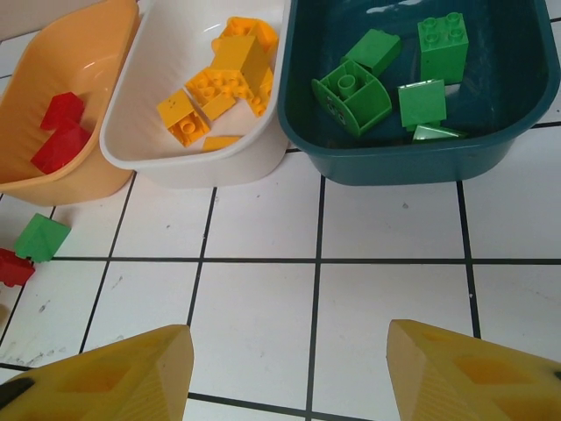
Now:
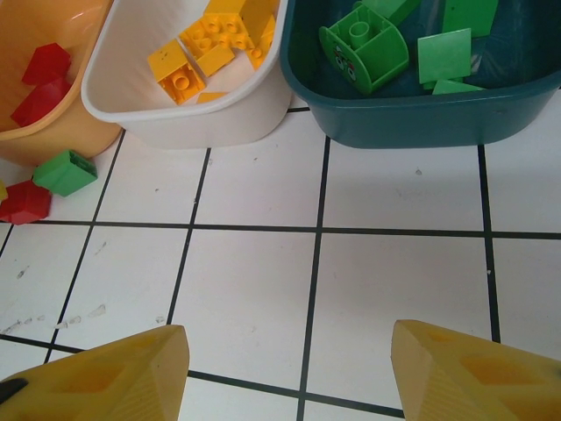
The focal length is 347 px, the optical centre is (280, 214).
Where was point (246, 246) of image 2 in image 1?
[252, 277]
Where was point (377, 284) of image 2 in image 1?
[372, 309]
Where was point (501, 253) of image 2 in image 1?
[481, 278]
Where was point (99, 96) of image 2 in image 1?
[115, 144]
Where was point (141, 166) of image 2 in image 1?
[153, 204]
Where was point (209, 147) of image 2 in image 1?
[215, 186]
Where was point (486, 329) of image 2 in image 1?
hidden
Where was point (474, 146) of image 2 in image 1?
[453, 181]
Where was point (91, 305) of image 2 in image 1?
[110, 336]
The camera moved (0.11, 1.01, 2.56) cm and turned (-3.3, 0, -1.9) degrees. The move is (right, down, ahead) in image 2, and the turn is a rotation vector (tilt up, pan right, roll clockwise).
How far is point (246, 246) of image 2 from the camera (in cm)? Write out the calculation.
Same point in image 1: (252, 277)
Lens distortion: small
With the camera's turn undone = (252, 277) rotated by (3.3, 0, 1.9) degrees = (251, 256)
Parallax in y = 256 - 246 = 10 px
Pixels from centre = 256 - 214 = 42 px
Depth = (focal length * move down - pixels from centre * move ahead) / parallax = (347 * 1.01 - 42 * 2.56) / 10 = (350.47 - 107.52) / 10 = 242.95 / 10 = 24.3 cm
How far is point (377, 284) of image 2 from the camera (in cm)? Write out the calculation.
Same point in image 1: (372, 309)
Lens distortion: small
With the camera's turn undone = (372, 309) rotated by (3.3, 0, 1.9) degrees = (368, 291)
Parallax in x = 368 - 377 = -9 px, too small to triangulate
Depth ~ 20.7 cm
